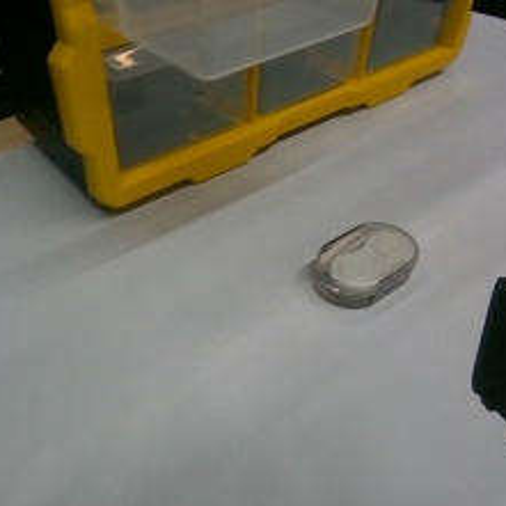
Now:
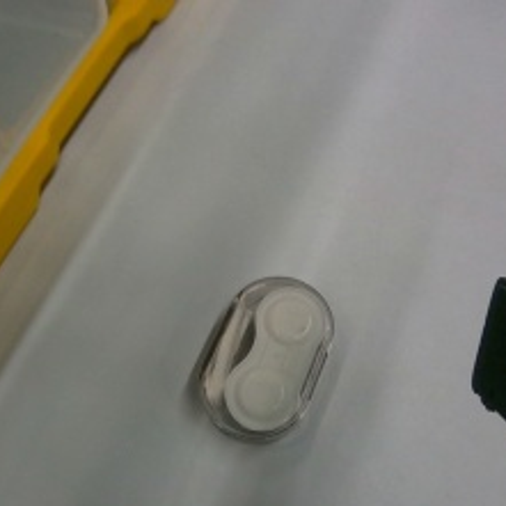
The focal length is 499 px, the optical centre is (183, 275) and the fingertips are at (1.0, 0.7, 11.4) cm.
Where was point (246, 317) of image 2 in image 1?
[363, 235]
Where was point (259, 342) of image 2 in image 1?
[365, 248]
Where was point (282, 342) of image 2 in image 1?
[380, 253]
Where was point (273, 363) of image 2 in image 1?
[370, 260]
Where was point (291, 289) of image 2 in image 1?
[399, 233]
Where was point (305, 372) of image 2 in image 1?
[389, 272]
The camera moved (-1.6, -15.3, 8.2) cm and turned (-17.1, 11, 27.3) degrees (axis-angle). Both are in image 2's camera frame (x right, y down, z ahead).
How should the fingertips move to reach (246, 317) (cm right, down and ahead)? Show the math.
In image 1: (363, 235)
Lens distortion: small
Without the rotation = (363, 235) rotated by (17.1, -11, -27.3) degrees = (199, 25)
Parallax in y = 25 − 317 = -292 px
Pixels from centre = 25 − 275 = -250 px
Depth = (focal length × move down − pixels from centre × move ahead) / parallax = (499 × (-15.3) − (-250) × 8.2) / (-292) = (-7634.7 − (-2050)) / (-292) = -5584.7 / (-292) = 19.1 cm
Right of the camera = (x − centre x) × depth / focal length = (246 − 183) × 19.1 / 499 = 2.4 cm
Down from the camera = (y − centre y) × depth / focal length = (317 − 275) × 19.1 / 499 = 1.6 cm
Offset = (right, down, depth) − fingertips = (2.4, 1.6, 19.1) − (1.0, 0.7, 11.4) = (1.4, 0.9, 7.7) cm
Between the fingers? no
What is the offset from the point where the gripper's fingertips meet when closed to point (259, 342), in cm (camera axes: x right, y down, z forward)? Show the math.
In image 1: (365, 248)
Lens distortion: small
Without the rotation = (365, 248) rotated by (17.1, -11, -27.3) degrees = (206, 38)
Parallax in y = 38 − 342 = -304 px
Pixels from centre = 38 − 275 = -237 px
Depth = (focal length × move down − pixels from centre × move ahead) / parallax = (499 × (-15.3) − (-237) × 8.2) / (-304) = (-7634.7 − (-1943.4)) / (-304) = -5691.3 / (-304) = 18.7 cm
Right of the camera = (x − centre x) × depth / focal length = (259 − 183) × 18.7 / 499 = 2.8 cm
Down from the camera = (y − centre y) × depth / focal length = (342 − 275) × 18.7 / 499 = 2.5 cm
Offset = (right, down, depth) − fingertips = (2.8, 2.5, 18.7) − (1.0, 0.7, 11.4) = (1.8, 1.8, 7.3) cm
Between the fingers? no
